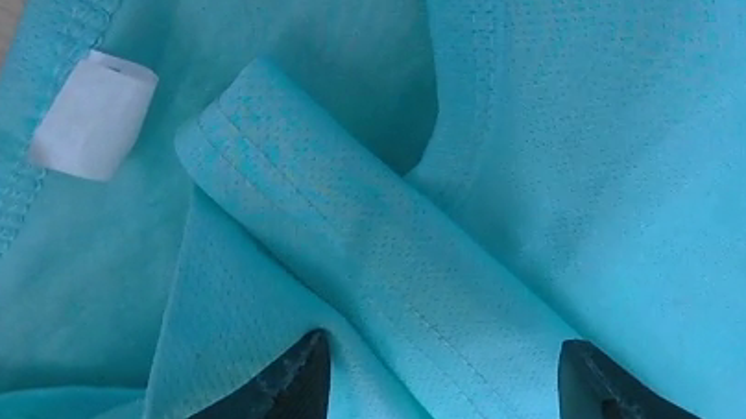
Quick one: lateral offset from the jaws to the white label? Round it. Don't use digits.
Six centimetres to the left
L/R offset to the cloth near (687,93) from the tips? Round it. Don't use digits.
Five centimetres to the right
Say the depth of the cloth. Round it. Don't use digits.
Fifteen centimetres
